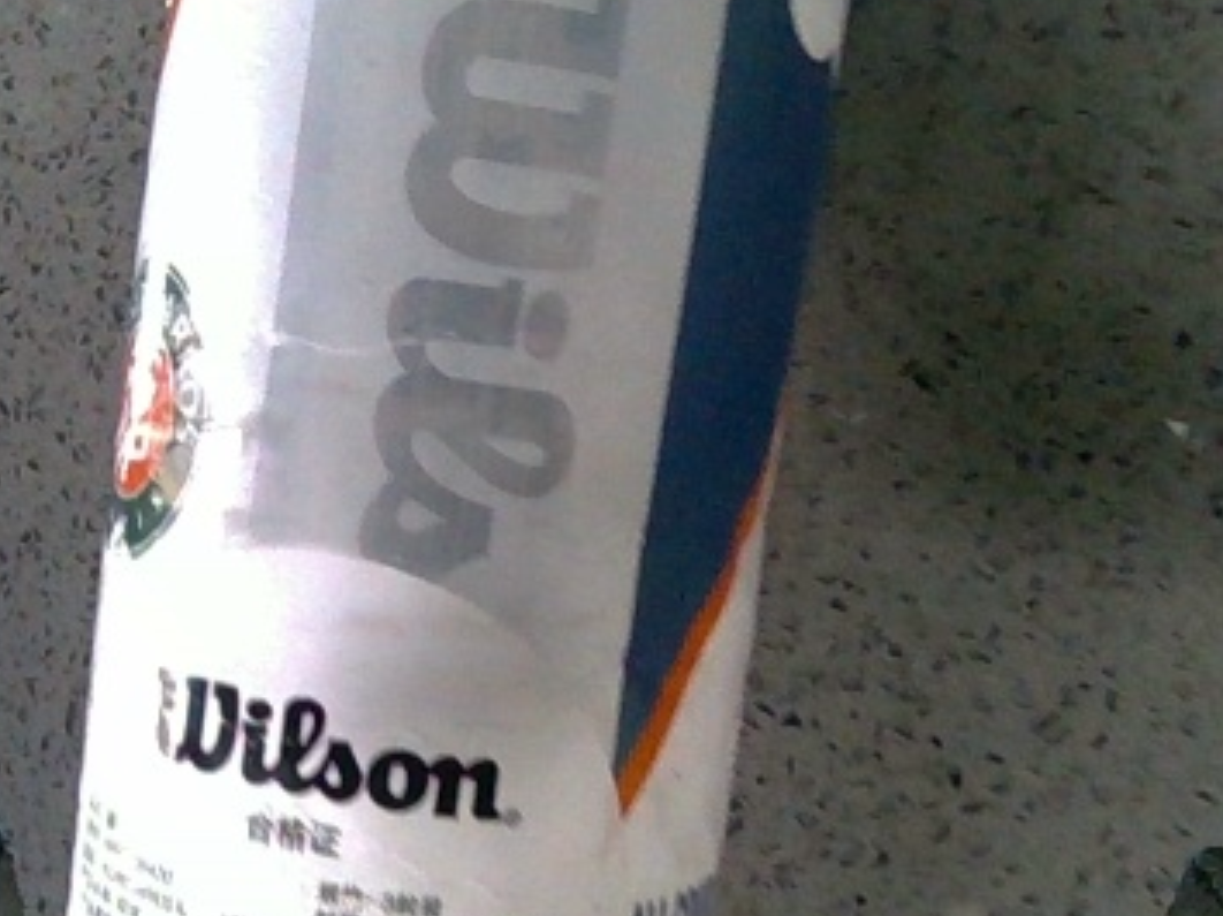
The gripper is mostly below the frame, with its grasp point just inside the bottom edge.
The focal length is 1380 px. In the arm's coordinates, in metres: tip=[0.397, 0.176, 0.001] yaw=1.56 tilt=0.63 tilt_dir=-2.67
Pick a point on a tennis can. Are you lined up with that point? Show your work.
Tennis can: pixel (454, 416)
Going straight down, the gripper lands at: (639, 820)
Gap right in the picture ≈ -0.014 m
Gap up in the picture ≈ 0.037 m
Picture right, in the arm's axes = (cos(yaw), sin(yaw)) = (cos(1.56), sin(1.56)) = (0.011, 1.000)
Picture up, in the arm's axes = (-sin(yaw), cos(yaw)) = (-1.000, 0.011)
Move = gap right × picture right + gap up × picture up = -0.014 × (0.011, 1.000) + 0.037 × (-1.000, 0.011) = (-0.037, -0.014) m
New position = tip + move = (0.397, 0.176) + (-0.037, -0.014) = (0.360, 0.162) m
Length of the move = √((-0.037)² + (-0.014)²) = 0.040 m
Lined up (within 0.02 m)? 0.040 ≥ 0.02, so no
